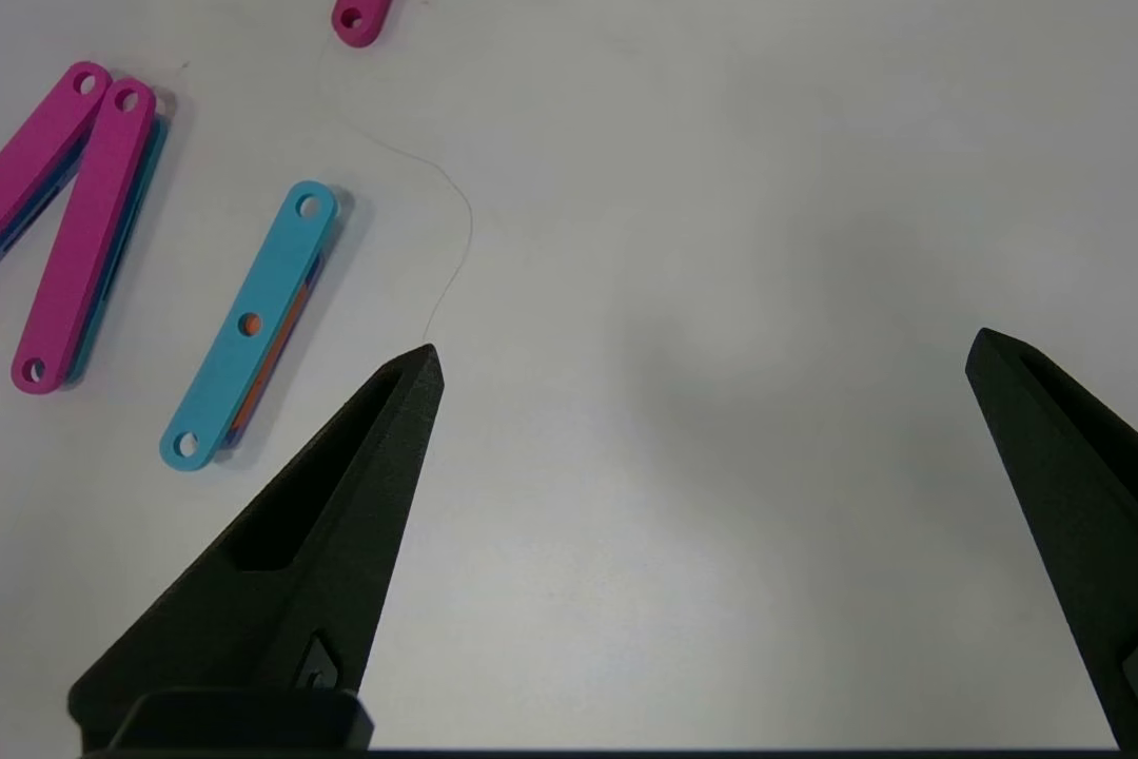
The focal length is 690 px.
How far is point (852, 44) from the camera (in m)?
0.267
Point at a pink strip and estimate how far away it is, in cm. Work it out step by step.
Position in the image: (111, 159)
Opposite edges: (32, 393), (137, 81)
Size in pixels = √((137 - 32)² + (393 - 81)²) = 329 px
Actual size ≈ 12.9 cm
Distance = focal length × actual size / size in pixels = 690 × 12.9 / 329 = 27.1 cm
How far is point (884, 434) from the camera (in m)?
0.249
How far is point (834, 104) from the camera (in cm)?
26.5
